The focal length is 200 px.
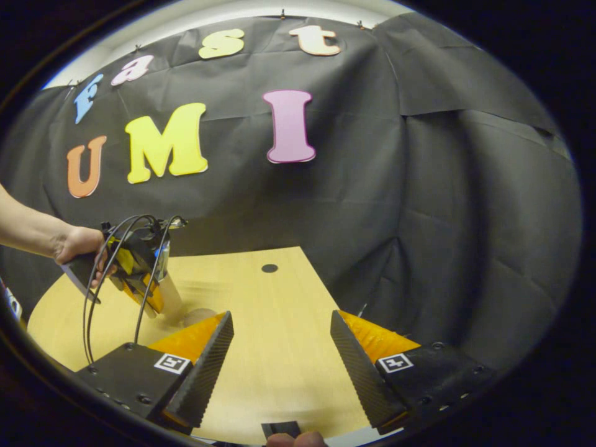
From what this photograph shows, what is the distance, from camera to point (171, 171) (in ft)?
1.928

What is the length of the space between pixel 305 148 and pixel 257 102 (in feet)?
0.846

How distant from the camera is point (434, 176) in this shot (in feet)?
1.751

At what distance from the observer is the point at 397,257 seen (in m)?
0.736

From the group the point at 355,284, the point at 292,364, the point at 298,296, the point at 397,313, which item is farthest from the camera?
the point at 355,284

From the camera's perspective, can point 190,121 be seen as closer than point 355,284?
Yes

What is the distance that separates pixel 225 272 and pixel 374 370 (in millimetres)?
573

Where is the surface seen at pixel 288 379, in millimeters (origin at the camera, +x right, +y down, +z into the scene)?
(-8, 295, 237)

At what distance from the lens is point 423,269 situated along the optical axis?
0.599m

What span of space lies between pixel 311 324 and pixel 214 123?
742mm

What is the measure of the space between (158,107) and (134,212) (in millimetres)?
481

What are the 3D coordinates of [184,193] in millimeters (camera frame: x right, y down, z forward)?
(-399, -124, 615)

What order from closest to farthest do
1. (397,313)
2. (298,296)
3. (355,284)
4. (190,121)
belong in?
(298,296), (190,121), (397,313), (355,284)

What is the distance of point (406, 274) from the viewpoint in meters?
0.680

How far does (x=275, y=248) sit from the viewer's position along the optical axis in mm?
748

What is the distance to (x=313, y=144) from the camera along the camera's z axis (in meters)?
0.637

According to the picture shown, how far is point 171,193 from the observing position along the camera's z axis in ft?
1.983

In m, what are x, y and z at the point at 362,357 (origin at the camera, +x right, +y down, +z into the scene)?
(0.035, 0.077, 0.076)

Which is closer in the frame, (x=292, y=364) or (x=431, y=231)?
(x=292, y=364)

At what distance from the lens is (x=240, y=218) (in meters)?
0.682

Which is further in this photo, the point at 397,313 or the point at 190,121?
the point at 397,313

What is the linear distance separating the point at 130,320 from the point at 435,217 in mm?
960

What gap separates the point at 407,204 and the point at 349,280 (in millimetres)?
444
